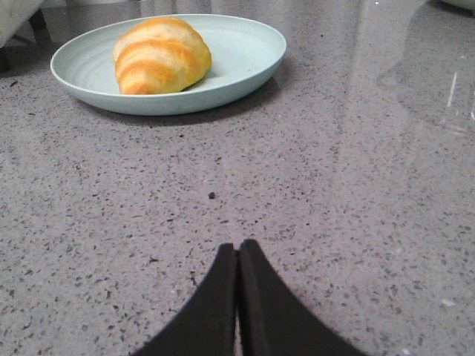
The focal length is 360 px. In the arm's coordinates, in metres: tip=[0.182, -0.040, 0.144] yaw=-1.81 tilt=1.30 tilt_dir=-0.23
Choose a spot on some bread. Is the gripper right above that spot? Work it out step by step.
Bread: at (162, 55)
Where the gripper would land: (249, 334)
Offset right in the picture ≈ -0.058 m
Offset up in the picture ≈ 0.208 m
Picture right, in the arm's axes = (cos(yaw), sin(yaw)) = (cos(-1.81), sin(-1.81)) = (-0.237, -0.972)
Picture up, in the arm's axes = (-sin(yaw), cos(yaw)) = (0.972, -0.237)
Move = offset right * picture right + offset up * picture up = -0.058 * (-0.237, -0.972) + 0.208 * (0.972, -0.237) = (0.216, 0.007) m
Goal = tip + move = (0.182, -0.040) + (0.216, 0.007) = (0.398, -0.033) m
Length of the move = sqrt(0.216^2 + 0.007^2) = 0.216 m
Lined up (within 0.02 m)? 0.216 >= 0.02, so no
